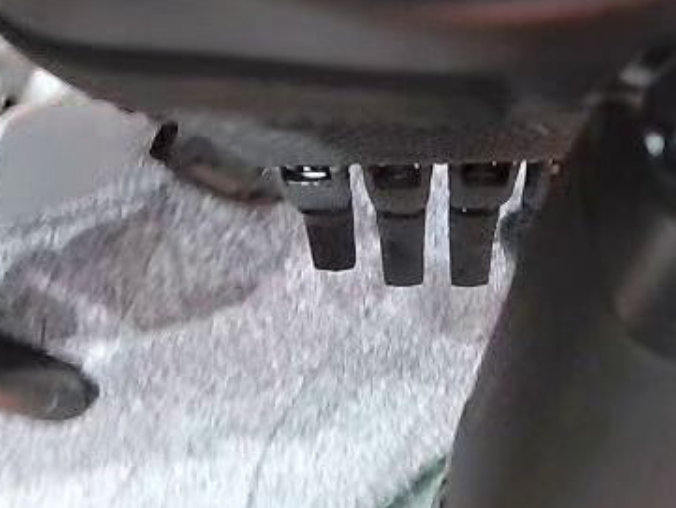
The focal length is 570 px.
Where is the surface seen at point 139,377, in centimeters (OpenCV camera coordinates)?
(-20.3, 13.2, 61.8)

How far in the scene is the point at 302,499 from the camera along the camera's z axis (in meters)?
0.683

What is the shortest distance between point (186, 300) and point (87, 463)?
215 millimetres

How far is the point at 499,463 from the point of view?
71 mm

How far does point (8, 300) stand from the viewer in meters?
0.574

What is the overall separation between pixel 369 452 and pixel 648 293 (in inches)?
26.72

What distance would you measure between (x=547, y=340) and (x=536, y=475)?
18 millimetres

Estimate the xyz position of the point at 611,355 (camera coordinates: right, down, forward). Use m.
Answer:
(0.028, 0.010, 0.054)

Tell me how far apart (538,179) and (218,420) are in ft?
1.852

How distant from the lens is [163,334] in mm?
610

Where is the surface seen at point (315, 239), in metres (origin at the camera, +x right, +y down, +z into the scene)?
(-0.006, -0.004, 0.164)

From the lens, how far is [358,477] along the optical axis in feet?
2.261

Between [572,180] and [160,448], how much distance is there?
66.0cm

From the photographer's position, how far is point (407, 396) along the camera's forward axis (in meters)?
0.670

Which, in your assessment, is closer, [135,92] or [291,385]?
[135,92]

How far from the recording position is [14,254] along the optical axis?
0.569 meters

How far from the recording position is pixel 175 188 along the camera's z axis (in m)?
0.576

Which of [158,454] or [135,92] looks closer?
[135,92]

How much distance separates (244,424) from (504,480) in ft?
2.008

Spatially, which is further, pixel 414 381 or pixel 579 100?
pixel 414 381

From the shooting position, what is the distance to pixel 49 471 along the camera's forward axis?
63.7 centimetres
